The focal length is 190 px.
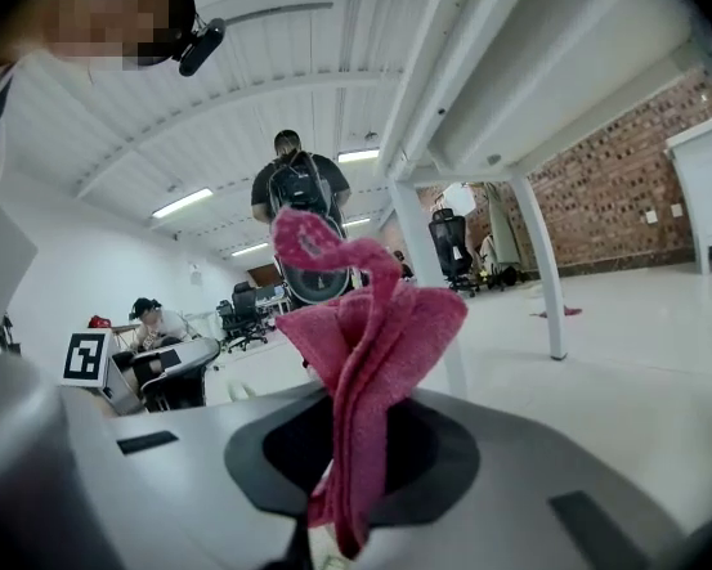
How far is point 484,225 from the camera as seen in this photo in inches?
99.10

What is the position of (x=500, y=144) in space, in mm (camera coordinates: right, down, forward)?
(256, -250, 254)

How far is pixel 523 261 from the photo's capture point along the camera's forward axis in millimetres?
2026

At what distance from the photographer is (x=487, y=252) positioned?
6.512ft

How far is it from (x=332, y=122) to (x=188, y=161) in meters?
2.25

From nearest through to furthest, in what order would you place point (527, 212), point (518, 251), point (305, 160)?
point (527, 212) → point (305, 160) → point (518, 251)

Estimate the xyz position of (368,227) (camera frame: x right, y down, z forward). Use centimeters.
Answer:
(43.0, -192.6, 629.8)

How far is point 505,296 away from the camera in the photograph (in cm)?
172.9

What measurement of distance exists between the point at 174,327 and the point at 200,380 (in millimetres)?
1988

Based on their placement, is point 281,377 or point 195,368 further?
point 281,377

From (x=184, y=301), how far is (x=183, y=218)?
6.104 ft

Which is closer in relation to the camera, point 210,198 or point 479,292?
point 479,292

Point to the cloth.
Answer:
(368, 342)

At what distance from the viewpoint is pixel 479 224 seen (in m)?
2.61

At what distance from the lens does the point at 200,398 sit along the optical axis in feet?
0.61

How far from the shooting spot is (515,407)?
0.42m

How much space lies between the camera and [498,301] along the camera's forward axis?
5.373 feet

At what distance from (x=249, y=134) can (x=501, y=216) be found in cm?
342.4
